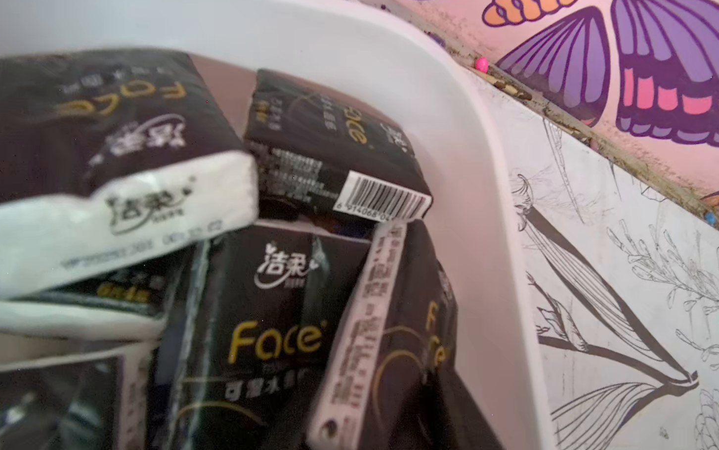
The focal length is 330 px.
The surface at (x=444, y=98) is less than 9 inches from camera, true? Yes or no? Yes
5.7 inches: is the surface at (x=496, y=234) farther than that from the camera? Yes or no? No
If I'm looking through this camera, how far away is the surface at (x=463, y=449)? 2.7 inches
